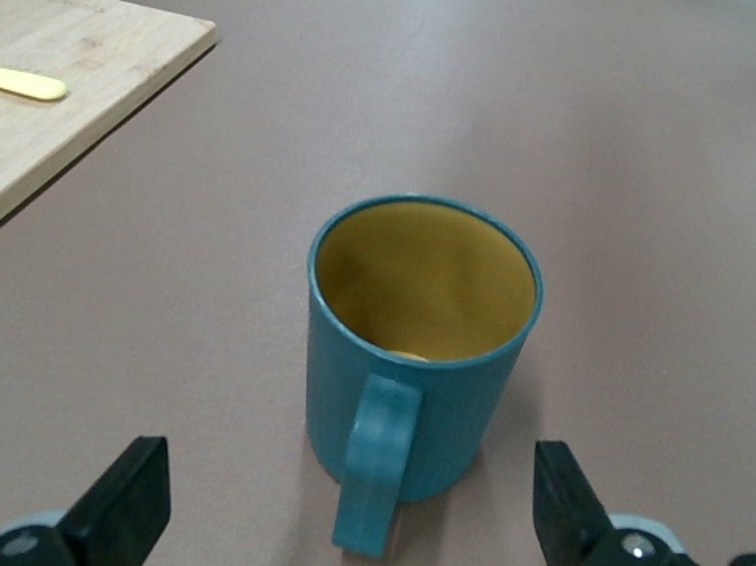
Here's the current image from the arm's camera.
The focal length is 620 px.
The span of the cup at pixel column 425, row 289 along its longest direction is 11.6cm.
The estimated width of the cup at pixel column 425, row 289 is 7.0cm.
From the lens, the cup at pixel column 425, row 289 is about 26.0cm away.
